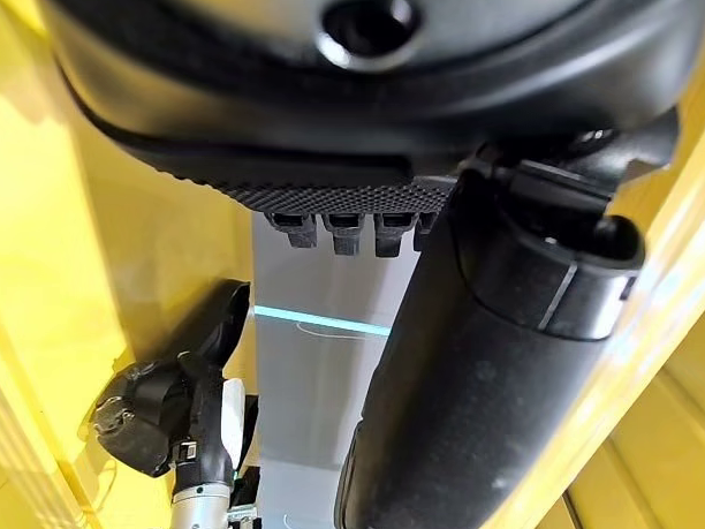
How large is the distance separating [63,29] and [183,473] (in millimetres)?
347

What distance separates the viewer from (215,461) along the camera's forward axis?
310 mm

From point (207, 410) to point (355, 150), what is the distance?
1.093 feet

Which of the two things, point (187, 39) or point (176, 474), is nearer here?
point (187, 39)

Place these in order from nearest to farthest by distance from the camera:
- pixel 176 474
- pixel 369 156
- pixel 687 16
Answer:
pixel 687 16 → pixel 369 156 → pixel 176 474

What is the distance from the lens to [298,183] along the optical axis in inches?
2.95

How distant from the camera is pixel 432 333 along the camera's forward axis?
0.225ft

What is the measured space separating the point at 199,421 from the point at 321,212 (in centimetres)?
30.2

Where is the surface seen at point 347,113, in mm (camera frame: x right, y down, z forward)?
(-1, -23, 56)

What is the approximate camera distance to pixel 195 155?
0.067m

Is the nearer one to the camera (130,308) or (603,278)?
(603,278)

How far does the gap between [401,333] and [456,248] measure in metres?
0.025

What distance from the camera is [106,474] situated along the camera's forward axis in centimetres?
38.1

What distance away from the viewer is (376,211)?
9.2cm

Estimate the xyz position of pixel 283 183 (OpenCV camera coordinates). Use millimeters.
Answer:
(-14, -17, 76)

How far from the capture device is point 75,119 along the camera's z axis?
0.928 feet

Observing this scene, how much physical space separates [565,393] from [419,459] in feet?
0.116

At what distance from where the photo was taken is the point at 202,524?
0.933 ft

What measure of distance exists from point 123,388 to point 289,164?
0.361 m

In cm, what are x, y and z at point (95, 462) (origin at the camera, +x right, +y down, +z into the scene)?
(-26.5, 20.4, 36.4)

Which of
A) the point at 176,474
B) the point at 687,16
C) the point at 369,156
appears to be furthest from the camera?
the point at 176,474

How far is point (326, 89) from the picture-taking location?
2.10 inches

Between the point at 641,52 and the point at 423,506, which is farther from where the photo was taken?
the point at 423,506
